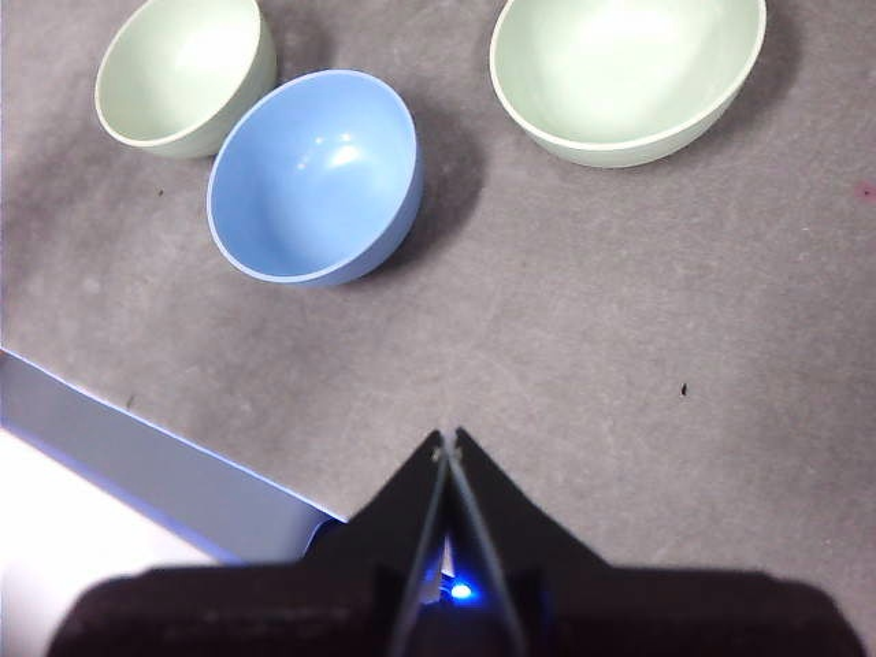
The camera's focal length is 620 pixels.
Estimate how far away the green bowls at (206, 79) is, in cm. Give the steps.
Physical size ~ 13.2 cm
Opposite edges: (96, 79), (275, 79)
Size in the image = 275 - 96 = 179 px
Depth = focal length * physical size / size in the image = 620 * 13.2 / 179 = 45.7 cm
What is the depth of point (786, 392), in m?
0.294
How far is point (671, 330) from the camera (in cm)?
31.9
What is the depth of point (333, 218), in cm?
40.7
